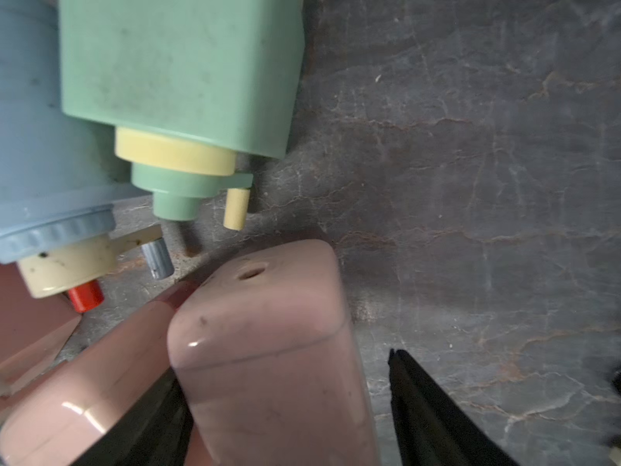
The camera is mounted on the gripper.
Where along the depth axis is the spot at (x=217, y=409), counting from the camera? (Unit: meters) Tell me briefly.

Looking through the camera, the spot at (x=217, y=409) is about 0.073m away.

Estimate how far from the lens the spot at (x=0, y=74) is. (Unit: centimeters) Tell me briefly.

The distance from the camera to the spot at (x=0, y=74) is 5.9cm.

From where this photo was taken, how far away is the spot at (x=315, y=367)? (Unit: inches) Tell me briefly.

In camera coordinates, the spot at (x=315, y=367) has a depth of 2.7in.

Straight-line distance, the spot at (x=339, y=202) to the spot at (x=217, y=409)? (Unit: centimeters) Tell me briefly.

Going straight from the spot at (x=339, y=202) to the spot at (x=217, y=409) covers 10.0cm.

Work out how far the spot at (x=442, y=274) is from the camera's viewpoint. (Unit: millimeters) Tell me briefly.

From the viewpoint of this photo, the spot at (x=442, y=274) is 145mm away.

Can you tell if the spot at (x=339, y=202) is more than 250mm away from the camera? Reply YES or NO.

NO

